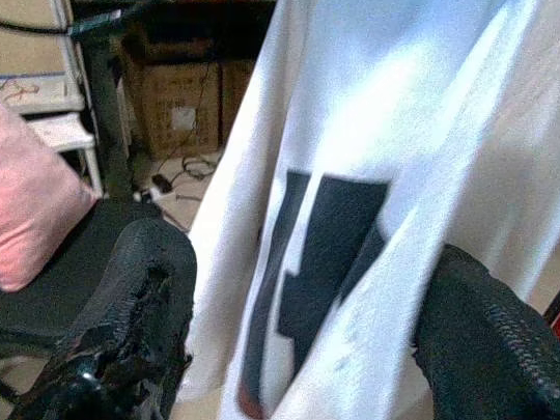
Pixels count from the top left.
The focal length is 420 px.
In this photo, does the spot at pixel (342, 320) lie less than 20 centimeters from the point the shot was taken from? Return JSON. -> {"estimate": true}
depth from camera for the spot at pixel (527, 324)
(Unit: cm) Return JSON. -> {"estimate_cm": 6.6}
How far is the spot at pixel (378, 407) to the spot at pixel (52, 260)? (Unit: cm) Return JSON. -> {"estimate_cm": 76.4}
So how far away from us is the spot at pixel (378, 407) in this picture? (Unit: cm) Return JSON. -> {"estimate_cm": 7.4}
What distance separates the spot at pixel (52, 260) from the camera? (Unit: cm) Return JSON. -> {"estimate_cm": 71.2}
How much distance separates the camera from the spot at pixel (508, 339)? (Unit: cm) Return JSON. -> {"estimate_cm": 6.6}
